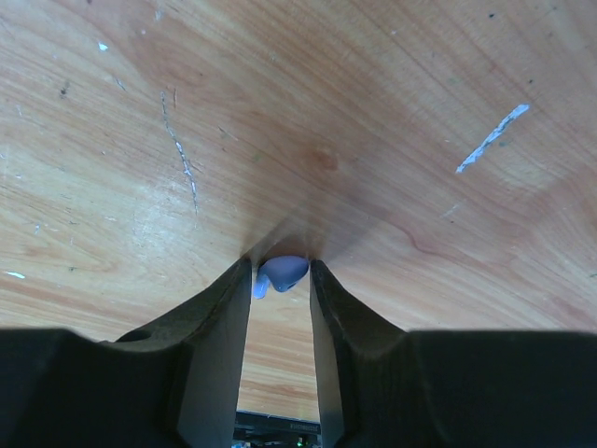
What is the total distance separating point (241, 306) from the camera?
0.400 feet

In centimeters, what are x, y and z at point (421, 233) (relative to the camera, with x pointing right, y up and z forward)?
(4.8, -0.5, 13.8)

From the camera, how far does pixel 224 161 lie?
10.9 centimetres

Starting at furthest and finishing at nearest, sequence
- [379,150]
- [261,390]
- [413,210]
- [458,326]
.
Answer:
[261,390] > [458,326] > [413,210] > [379,150]

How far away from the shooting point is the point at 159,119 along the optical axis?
98 millimetres

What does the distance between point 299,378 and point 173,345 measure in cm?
21.7

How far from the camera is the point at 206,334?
7.7 cm

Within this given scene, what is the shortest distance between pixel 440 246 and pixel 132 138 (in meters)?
0.12

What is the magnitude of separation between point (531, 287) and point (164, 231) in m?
0.17

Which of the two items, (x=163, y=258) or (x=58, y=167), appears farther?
(x=163, y=258)

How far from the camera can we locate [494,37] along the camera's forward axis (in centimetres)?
8.3

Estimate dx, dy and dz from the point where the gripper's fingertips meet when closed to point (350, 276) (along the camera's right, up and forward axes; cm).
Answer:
(3.0, -0.5, 1.0)

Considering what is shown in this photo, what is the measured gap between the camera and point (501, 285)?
6.63 inches

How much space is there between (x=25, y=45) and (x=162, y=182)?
47 millimetres

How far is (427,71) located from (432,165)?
0.03 meters

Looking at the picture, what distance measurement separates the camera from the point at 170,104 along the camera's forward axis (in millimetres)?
94

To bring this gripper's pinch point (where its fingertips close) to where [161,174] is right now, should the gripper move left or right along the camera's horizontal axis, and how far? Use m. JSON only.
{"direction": "left", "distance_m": 0.035}

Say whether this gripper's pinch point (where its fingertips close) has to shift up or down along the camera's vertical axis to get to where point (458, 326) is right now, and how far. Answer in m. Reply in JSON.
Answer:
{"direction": "down", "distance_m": 0.038}

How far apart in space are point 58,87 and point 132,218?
5.0 cm

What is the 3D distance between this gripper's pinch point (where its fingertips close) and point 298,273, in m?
0.008

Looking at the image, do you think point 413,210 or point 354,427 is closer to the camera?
point 354,427

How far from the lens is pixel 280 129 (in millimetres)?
101

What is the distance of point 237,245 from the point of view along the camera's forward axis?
0.462ft

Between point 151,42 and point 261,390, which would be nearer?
point 151,42

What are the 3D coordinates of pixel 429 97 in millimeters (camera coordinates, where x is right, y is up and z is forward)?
(35, 32, 94)

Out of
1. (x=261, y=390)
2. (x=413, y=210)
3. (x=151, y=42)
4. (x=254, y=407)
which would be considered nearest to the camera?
(x=151, y=42)

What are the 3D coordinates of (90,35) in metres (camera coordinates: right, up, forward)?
(-0.046, 0.042, 0.081)
